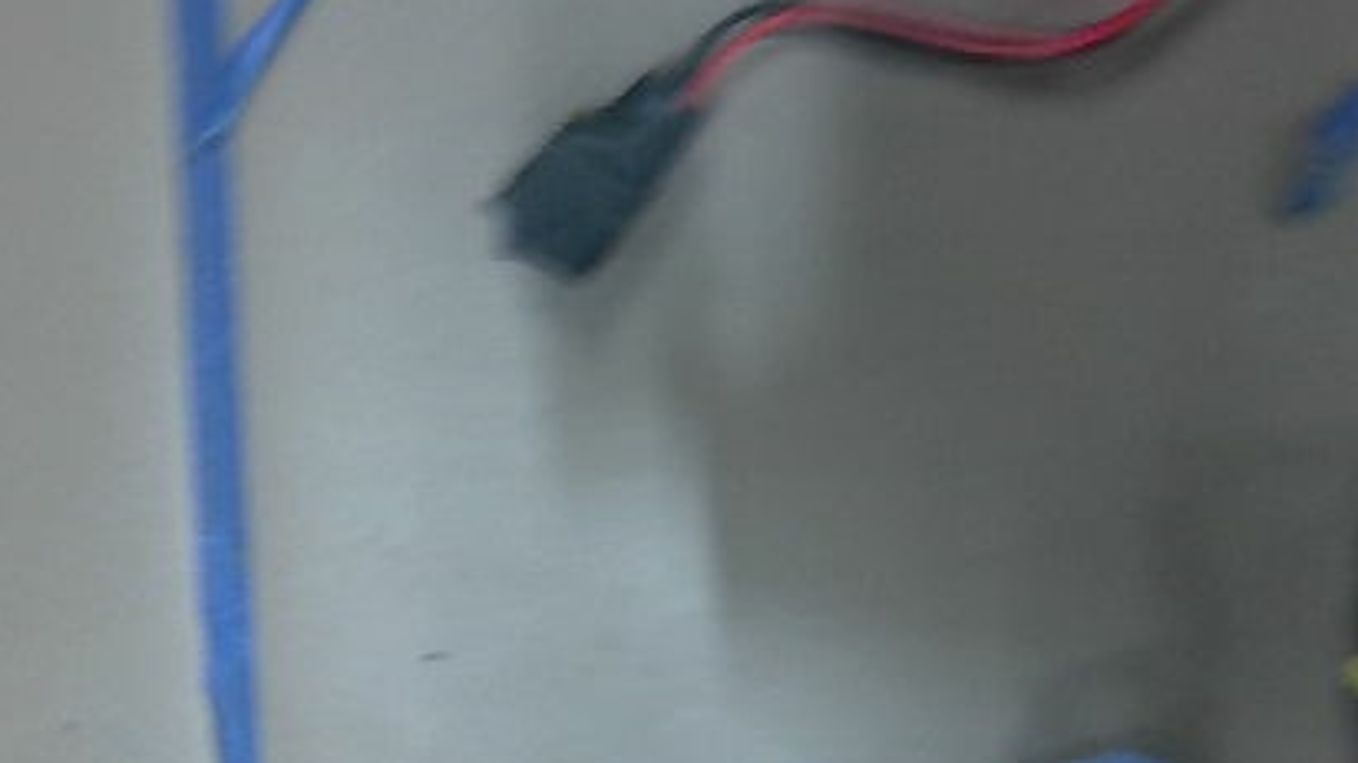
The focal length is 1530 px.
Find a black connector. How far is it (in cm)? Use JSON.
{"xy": [599, 166], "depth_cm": 25.6}
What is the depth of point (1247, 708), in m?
0.285
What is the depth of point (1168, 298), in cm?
27.3
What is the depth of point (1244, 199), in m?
0.270
